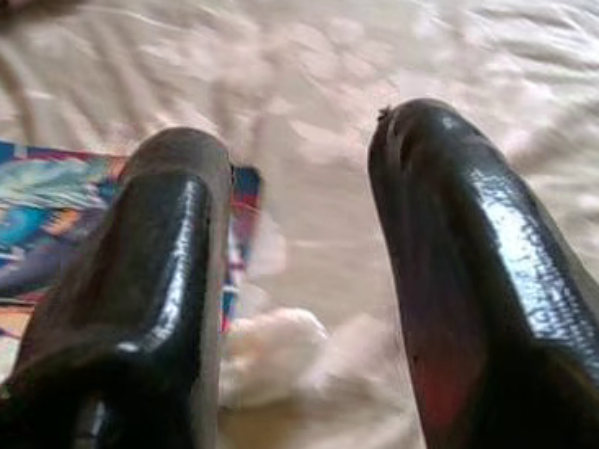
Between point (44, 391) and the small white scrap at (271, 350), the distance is twenty-four centimetres.
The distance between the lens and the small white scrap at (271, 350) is thirty-one centimetres.
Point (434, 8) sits fifty-three centimetres from the camera.
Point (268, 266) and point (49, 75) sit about twenty-one centimetres from each other.
